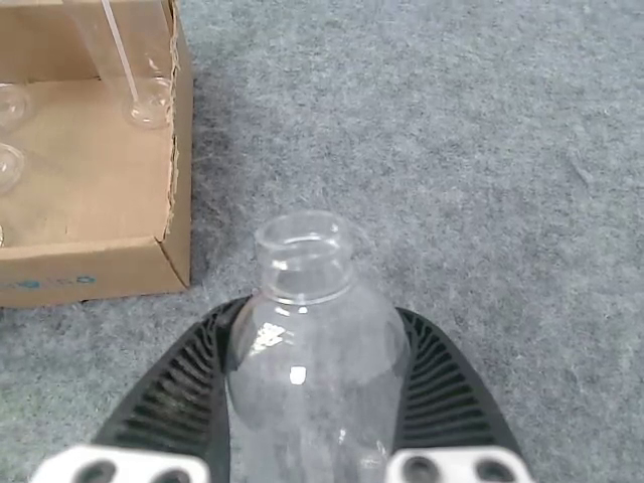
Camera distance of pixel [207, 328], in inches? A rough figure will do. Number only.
5
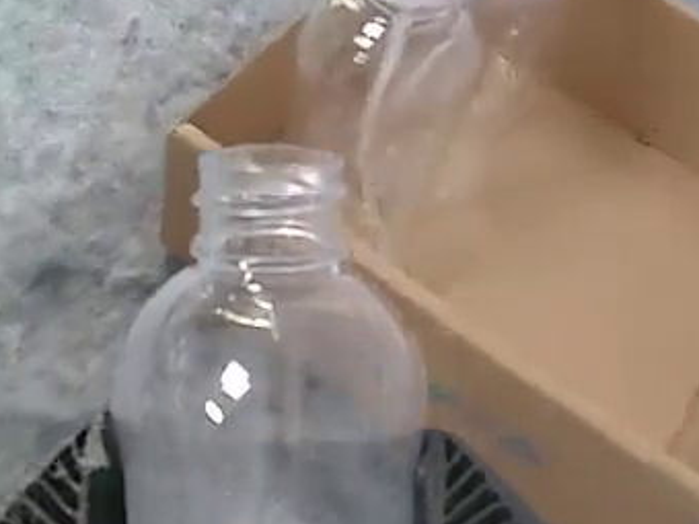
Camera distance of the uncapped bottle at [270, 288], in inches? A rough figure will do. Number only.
5
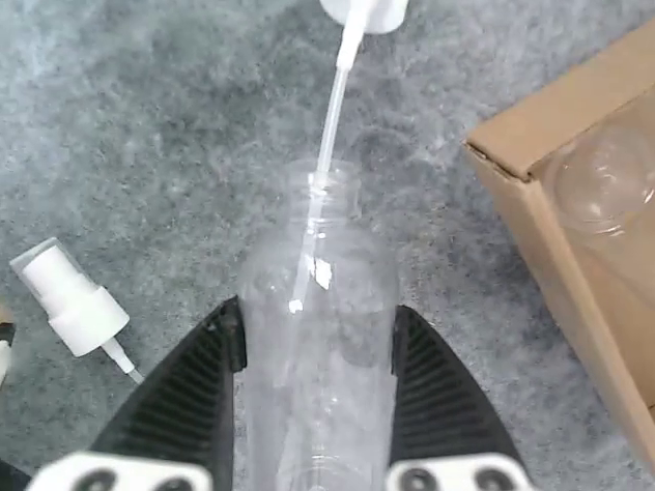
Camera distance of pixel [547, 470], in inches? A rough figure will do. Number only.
9
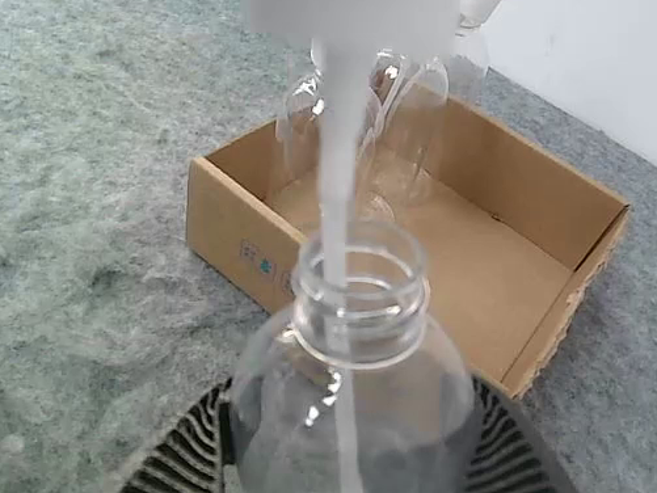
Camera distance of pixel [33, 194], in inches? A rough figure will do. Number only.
13
